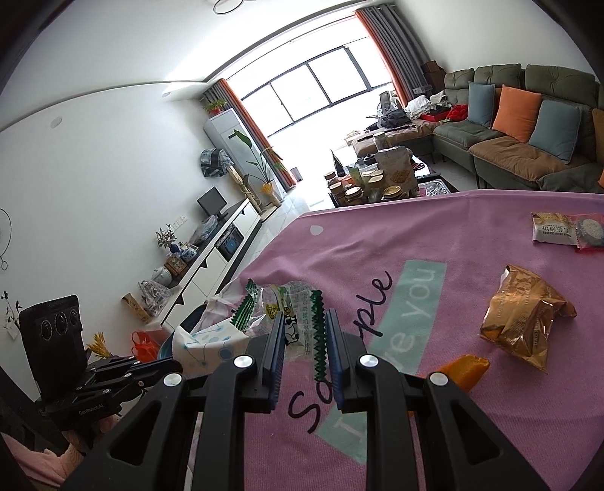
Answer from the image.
point (224, 142) depth from viewpoint: 288 centimeters
point (127, 349) vs the green wrapper at (298, 325) closest: The green wrapper at (298, 325)
line length the green wrapper at (298, 325) to point (439, 237): 19 centimeters
sensor-to-point (388, 120) distance: 225 centimeters
